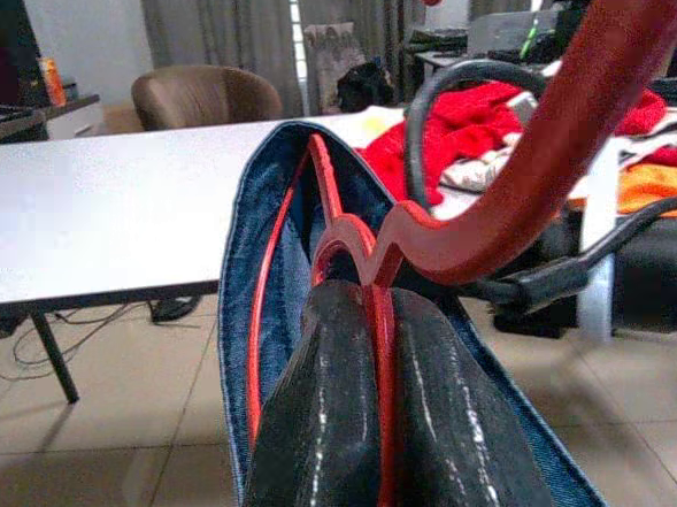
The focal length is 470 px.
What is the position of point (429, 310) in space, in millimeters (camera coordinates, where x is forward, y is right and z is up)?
(79, 15, -10)

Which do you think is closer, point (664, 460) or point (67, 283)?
point (67, 283)

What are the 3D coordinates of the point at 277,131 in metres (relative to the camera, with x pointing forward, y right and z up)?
(0.198, -0.026, 0.052)

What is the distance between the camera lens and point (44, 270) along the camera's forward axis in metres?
0.47

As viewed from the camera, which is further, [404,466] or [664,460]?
[664,460]

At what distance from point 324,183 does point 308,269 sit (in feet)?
0.18

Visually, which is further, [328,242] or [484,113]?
[484,113]

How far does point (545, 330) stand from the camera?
0.624 ft

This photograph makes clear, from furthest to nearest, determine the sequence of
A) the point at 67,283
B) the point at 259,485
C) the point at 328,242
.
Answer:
the point at 67,283
the point at 328,242
the point at 259,485

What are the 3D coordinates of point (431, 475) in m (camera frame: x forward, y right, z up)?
(0.057, 0.011, -0.027)

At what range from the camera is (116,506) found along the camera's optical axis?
0.94 meters

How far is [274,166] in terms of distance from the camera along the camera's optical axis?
0.20 metres

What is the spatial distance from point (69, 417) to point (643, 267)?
1312mm

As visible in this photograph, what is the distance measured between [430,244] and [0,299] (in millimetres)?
484

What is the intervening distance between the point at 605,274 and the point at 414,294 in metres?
0.12

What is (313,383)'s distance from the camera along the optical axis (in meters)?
0.06

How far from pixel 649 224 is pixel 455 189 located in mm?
408

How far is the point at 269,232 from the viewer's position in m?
0.20

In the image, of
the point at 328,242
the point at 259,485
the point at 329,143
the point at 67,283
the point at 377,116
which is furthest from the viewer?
the point at 377,116

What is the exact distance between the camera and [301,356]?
0.07 m

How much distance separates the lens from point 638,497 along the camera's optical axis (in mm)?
922

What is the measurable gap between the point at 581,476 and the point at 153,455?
1.11 meters

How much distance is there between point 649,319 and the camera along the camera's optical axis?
0.573 feet
